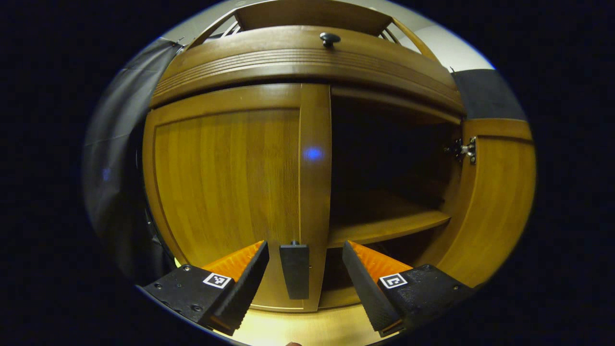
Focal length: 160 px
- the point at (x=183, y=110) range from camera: 13.6 centimeters
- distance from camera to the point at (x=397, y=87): 13.8 centimeters
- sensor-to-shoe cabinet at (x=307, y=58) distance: 12.9 centimeters
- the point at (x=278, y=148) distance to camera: 15.6 centimeters
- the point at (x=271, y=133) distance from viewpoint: 15.2 centimeters
